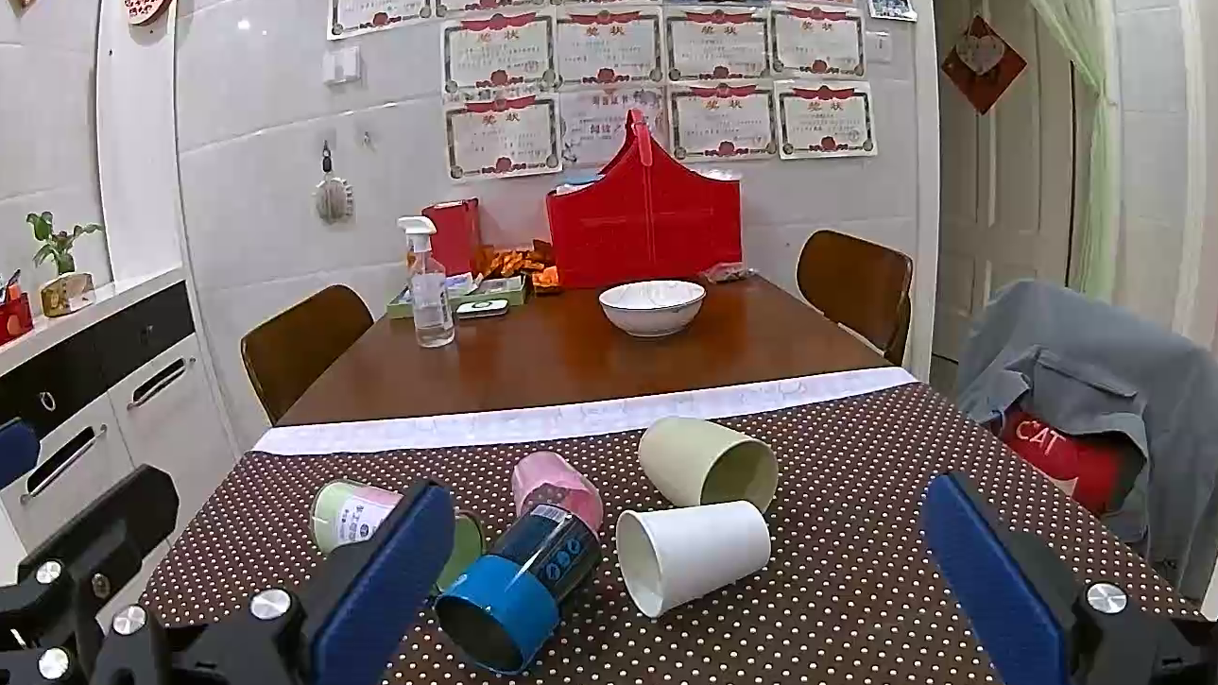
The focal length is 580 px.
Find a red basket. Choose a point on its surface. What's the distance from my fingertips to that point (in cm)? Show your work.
Where the fingertips would meet: at (695, 474), depth ≈ 12.9 cm
Red basket: at (644, 229), depth ≈ 124.4 cm
Ahead = object depth - fingertip depth = 124.4 - 12.9 = 111.5 cm
Right of the fingertips ≈ -10.0 cm
Down from the fingertips ≈ -22.0 cm
Total distance = √(ahead² + right² + down²) = √(111.5² + (-10.0)² + (-22.0)²) = 114.1 cm
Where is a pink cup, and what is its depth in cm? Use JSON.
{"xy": [555, 484], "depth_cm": 41.8}
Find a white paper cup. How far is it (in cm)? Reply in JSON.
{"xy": [694, 555], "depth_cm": 34.1}
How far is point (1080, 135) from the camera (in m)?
1.839
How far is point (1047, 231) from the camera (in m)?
2.082
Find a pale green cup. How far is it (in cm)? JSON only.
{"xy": [706, 462], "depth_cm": 41.7}
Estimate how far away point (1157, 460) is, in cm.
50.0
